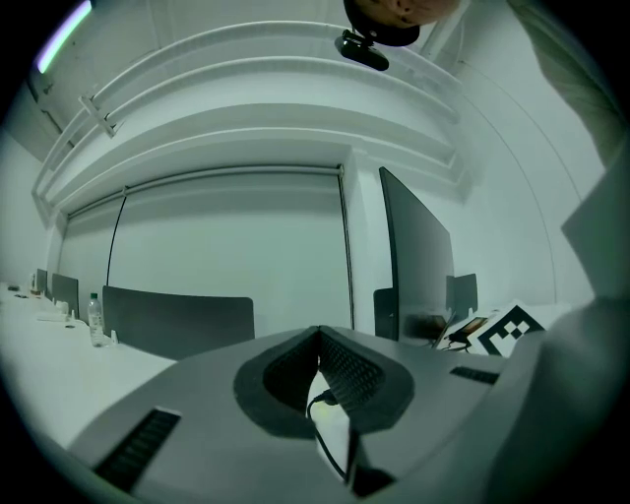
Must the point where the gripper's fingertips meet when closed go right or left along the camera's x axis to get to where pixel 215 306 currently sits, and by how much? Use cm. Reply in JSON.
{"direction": "left", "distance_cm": 32.1}

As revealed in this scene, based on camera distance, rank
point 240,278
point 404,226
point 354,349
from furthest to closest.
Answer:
point 240,278 > point 404,226 > point 354,349

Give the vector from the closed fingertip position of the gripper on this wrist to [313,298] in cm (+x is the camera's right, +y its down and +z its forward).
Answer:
(-1.5, 17.5, 60.1)

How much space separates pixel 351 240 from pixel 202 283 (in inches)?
31.60

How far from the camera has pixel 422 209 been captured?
0.941 ft

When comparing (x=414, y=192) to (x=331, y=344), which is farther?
(x=414, y=192)

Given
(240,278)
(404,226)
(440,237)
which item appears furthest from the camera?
(240,278)

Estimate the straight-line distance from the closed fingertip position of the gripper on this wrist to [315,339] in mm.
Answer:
17

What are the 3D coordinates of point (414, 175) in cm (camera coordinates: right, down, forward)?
(64.4, -49.5, 79.3)

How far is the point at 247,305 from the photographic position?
1.383ft

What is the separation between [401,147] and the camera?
2.709 ft

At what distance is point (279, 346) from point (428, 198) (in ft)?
3.585

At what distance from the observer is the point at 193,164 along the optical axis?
2.277 feet

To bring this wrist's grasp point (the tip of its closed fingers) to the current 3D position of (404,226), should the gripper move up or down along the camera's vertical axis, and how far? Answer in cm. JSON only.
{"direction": "up", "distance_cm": 9.2}

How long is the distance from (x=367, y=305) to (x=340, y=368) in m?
0.583

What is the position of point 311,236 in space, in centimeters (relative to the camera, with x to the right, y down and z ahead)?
(-1.8, -8.1, 76.6)

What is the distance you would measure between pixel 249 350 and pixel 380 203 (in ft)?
2.461

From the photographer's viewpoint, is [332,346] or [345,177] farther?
[345,177]

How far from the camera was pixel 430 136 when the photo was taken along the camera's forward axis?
72.5 centimetres

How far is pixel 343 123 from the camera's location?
711 mm

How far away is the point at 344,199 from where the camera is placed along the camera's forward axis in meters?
0.811

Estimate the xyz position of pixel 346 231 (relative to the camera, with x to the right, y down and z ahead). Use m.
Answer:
(0.171, -0.110, 0.782)

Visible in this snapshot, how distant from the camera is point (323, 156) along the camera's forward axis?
2.508 ft

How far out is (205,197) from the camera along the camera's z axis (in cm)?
73.9

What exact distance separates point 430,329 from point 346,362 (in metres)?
0.302

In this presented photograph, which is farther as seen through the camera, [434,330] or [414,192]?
[414,192]

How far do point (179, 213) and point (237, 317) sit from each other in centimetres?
78.6
